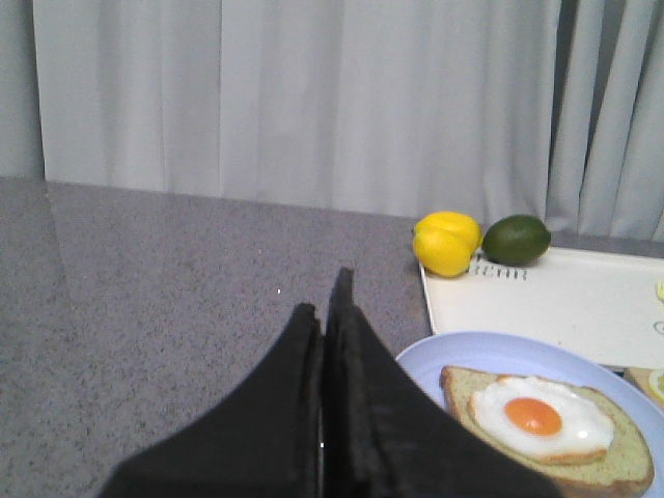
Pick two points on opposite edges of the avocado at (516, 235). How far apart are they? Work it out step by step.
Real size ≈ 6.7 cm
Edge pixels: (516, 215), (516, 266)
Size in pixels = 266 - 215 = 51 px
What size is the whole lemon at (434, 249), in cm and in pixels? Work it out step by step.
Real size ≈ 7.1 cm
Edge pixels: (413, 243), (469, 261)
Size in pixels = √((469 - 413)² + (261 - 243)²) = 59 px
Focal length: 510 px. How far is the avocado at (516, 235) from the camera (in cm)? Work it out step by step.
Depth = focal length · real size / size in pixels = 510 · 6.7 / 51 = 67.0 cm
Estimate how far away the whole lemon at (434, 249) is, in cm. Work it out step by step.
Depth = focal length · real size / size in pixels = 510 · 7.1 / 59 = 61.4 cm
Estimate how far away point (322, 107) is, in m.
0.779
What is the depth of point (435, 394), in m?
0.439
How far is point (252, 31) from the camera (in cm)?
73.7
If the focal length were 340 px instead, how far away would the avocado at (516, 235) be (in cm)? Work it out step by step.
Depth = focal length · real size / size in pixels = 340 · 6.7 / 51 = 44.7 cm
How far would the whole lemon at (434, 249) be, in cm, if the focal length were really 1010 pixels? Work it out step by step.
Depth = focal length · real size / size in pixels = 1010 · 7.1 / 59 = 121.5 cm
